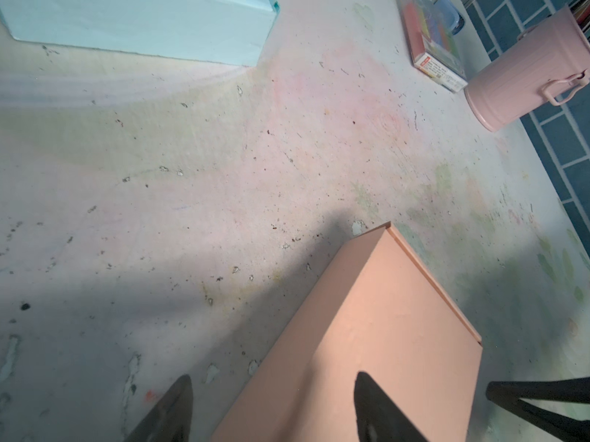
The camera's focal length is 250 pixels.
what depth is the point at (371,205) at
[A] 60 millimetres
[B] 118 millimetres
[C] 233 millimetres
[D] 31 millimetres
C
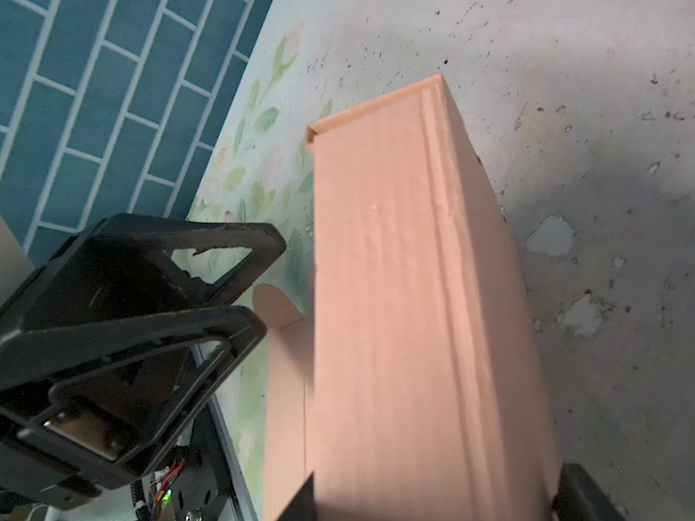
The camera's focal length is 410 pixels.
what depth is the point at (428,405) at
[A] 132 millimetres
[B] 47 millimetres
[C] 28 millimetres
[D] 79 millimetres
D
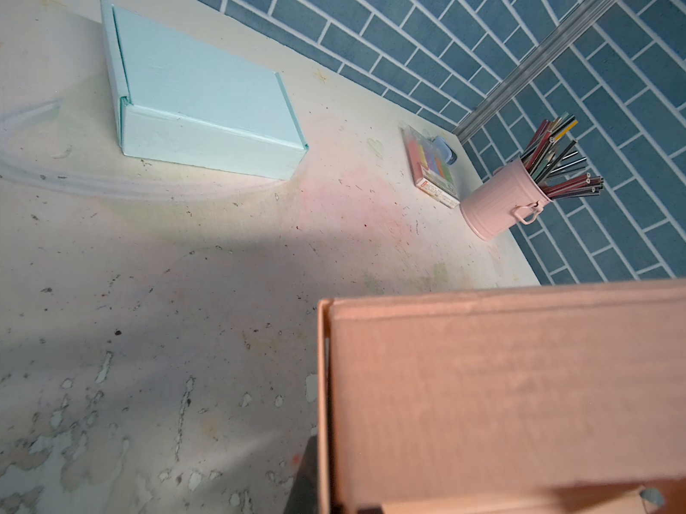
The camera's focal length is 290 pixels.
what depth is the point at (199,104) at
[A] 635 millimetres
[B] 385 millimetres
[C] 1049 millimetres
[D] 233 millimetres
D
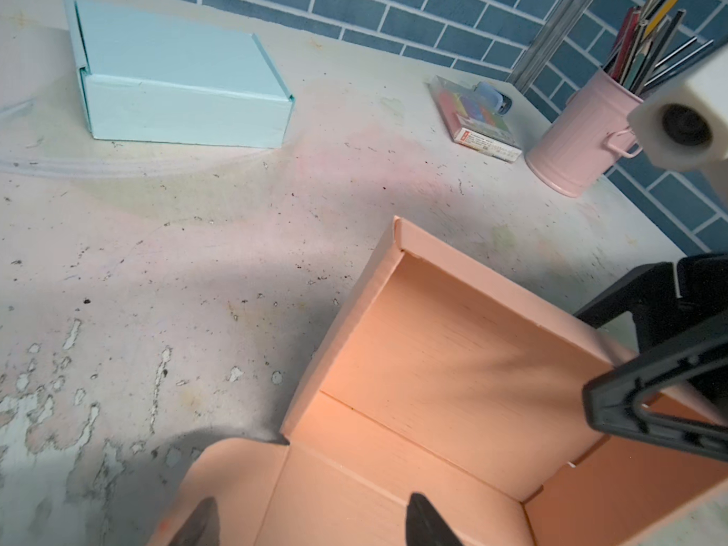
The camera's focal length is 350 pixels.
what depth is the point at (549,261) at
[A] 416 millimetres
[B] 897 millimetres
A
